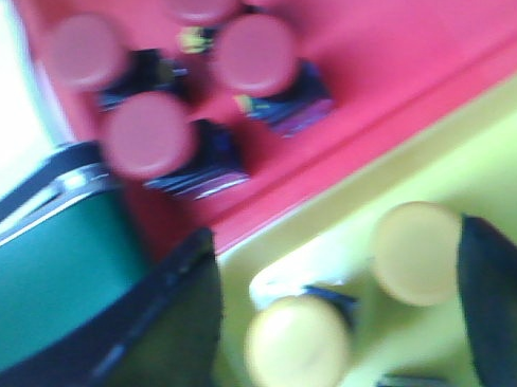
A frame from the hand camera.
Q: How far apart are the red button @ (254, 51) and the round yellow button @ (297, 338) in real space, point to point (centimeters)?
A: 11.5
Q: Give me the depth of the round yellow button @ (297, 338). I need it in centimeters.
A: 19.3
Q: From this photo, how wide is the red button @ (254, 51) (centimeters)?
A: 3.6
